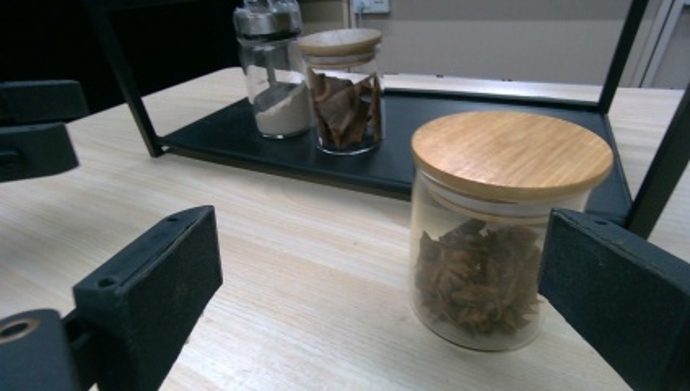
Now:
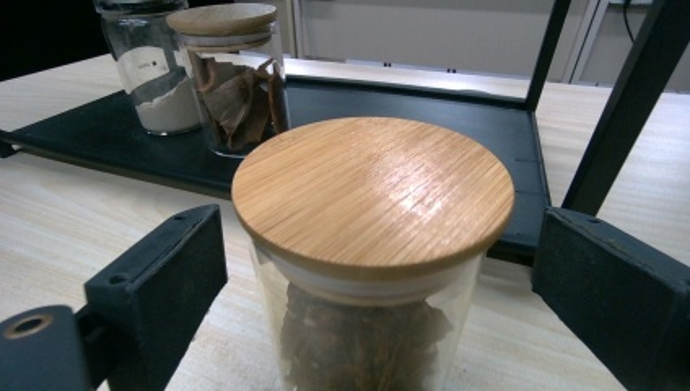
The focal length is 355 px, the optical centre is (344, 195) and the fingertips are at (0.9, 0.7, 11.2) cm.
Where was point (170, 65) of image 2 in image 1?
[271, 82]
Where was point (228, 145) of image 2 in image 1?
[336, 145]
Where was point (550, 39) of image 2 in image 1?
[624, 45]
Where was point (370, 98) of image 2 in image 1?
[449, 105]
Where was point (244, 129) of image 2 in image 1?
[348, 131]
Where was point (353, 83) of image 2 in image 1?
[432, 93]
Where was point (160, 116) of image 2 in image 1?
[275, 122]
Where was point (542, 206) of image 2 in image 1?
[618, 192]
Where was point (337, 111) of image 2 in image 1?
[424, 116]
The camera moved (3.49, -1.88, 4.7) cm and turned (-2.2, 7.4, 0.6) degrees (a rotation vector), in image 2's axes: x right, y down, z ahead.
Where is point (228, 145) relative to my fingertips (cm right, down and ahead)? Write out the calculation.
Same point in image 1: (336, 145)
Lens distortion: small
With the camera's turn undone = (336, 145) rotated by (2.2, -7.4, -0.6) degrees = (289, 131)
Shift in x = 289 - 228 = 61 px
Pixels from centre = 289 - 344 = -55 px
Depth = (focal length · move right - pixels from centre · move ahead) / shift = (355 · 3.49 - (-55) · 4.7) / 61 = (1238.95 - (-258.5)) / 61 = 1497.45 / 61 = 24.5 cm
Right of the camera = (x - centre x) · depth / focal length = (228 - 344) · 24.5 / 355 = -8.0 cm
Down from the camera = (y - centre y) · depth / focal length = (145 - 195) · 24.5 / 355 = -3.5 cm
From the fingertips = (right, down, depth) - fingertips = (-8.0, -3.5, 24.5) - (0.9, 0.7, 11.2) = (-8.9, -4.2, 13.3) cm
Is that point where the fingertips would close? no
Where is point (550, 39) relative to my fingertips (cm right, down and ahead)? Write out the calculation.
Same point in image 1: (624, 45)
Lens distortion: small
With the camera's turn undone = (624, 45) rotated by (2.2, -7.4, -0.6) degrees = (558, 40)
Shift in x = 558 - 550 = 8 px, too small to triangulate
Estimated depth ≈ 27.4 cm
Right of the camera ≈ 16.1 cm
Down from the camera ≈ -12.1 cm
From the fingertips = (right, down, depth) - fingertips = (16.1, -12.1, 27.4) - (0.9, 0.7, 11.2) = (15.2, -12.8, 16.2) cm
Is that point where the fingertips would close? no
